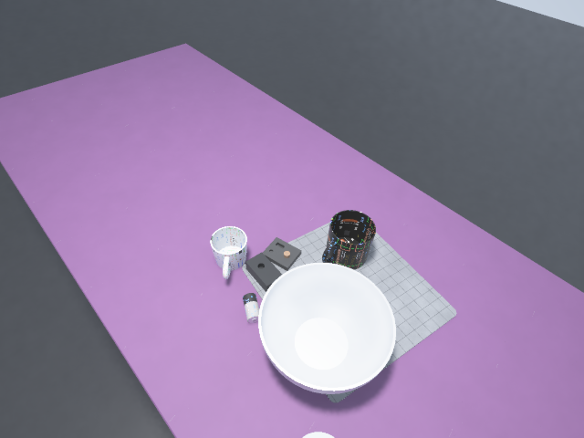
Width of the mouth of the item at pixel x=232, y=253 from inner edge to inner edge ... 6.8 cm
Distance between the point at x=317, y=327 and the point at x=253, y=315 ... 11.9 cm
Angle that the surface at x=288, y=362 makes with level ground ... 44 deg
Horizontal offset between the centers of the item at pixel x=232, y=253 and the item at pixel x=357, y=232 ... 24.8 cm
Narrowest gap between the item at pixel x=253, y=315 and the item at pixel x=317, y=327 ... 3.6 cm
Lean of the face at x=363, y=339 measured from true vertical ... 47 deg
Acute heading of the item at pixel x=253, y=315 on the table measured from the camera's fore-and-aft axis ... 18 deg
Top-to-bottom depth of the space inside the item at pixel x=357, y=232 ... 8.6 cm
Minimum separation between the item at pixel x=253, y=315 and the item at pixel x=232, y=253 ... 4.7 cm
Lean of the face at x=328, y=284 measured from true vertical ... 30 deg
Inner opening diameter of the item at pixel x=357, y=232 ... 8.8 cm
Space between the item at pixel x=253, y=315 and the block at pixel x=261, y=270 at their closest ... 2.3 cm
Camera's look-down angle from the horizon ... 48 deg
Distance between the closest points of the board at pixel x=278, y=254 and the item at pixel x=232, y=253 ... 3.2 cm
